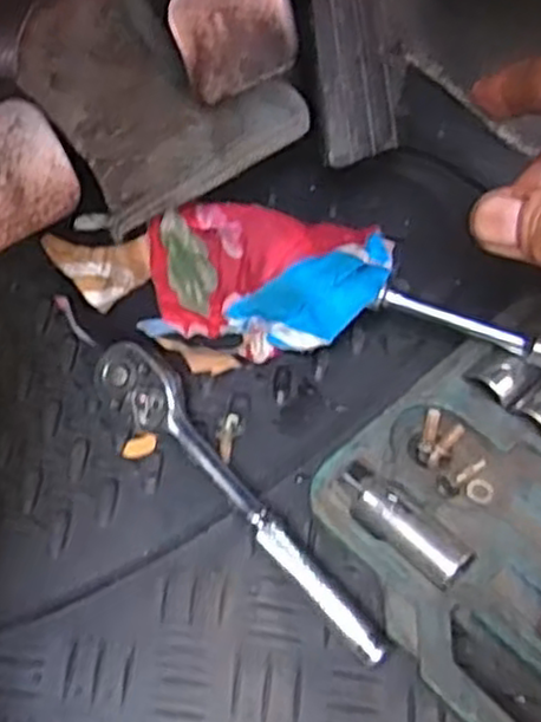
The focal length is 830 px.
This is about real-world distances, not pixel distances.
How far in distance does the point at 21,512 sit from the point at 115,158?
0.171 m

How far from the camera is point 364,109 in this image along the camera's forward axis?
420mm

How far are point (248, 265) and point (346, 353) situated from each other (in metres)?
0.079

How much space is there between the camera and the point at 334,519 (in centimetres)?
35.6

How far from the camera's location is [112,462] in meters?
0.413

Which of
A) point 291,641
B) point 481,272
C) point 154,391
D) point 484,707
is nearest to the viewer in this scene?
point 484,707

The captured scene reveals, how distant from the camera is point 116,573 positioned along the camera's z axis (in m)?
0.379

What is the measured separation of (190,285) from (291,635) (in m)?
0.174

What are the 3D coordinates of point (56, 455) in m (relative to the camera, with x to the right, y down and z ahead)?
(-0.106, 0.046, 0.412)

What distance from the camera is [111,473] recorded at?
1.342ft

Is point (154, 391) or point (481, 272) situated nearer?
point (154, 391)

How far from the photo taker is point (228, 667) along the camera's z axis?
1.145 feet

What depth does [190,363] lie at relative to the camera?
431mm

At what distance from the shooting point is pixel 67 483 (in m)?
0.405

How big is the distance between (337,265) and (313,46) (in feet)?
0.371

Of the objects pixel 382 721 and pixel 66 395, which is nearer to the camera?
pixel 382 721

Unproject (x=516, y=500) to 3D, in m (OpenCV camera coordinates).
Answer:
(0.107, 0.060, 0.367)

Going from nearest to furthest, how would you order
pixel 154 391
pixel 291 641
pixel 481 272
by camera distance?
pixel 291 641
pixel 154 391
pixel 481 272

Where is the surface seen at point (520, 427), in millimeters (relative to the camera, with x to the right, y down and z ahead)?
(114, 30, 385)

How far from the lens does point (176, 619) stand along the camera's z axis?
363 millimetres

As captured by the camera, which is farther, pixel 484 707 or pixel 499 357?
pixel 499 357

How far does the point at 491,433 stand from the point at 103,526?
0.607ft

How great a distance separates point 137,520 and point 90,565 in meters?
0.029
